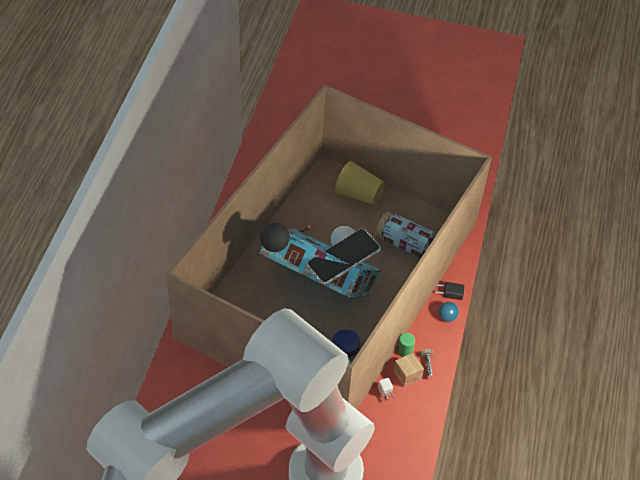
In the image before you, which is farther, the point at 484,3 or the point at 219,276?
the point at 484,3

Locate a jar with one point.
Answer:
(404, 234)

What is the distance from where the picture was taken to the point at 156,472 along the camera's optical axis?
1661mm

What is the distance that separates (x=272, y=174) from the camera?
2.382m

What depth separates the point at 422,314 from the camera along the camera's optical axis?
2.354m

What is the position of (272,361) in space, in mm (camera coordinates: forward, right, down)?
(1624, -68, 175)

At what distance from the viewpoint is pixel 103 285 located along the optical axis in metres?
2.442

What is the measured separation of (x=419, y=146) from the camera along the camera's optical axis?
2421mm

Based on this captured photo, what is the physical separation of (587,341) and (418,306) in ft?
3.203

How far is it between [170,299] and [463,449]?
41.79 inches

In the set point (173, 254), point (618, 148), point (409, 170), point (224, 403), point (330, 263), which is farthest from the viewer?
point (618, 148)

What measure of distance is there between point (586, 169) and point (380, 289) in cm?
137.5

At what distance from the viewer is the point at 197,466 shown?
2118 mm

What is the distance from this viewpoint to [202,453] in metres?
2.135

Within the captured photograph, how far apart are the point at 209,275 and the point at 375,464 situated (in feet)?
1.682

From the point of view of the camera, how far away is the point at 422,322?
7.681ft

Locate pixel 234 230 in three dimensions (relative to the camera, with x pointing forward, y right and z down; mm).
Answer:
(2323, -176, -20)

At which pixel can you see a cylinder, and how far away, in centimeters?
(347, 341), 227.6 centimeters

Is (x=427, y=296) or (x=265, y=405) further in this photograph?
(x=427, y=296)
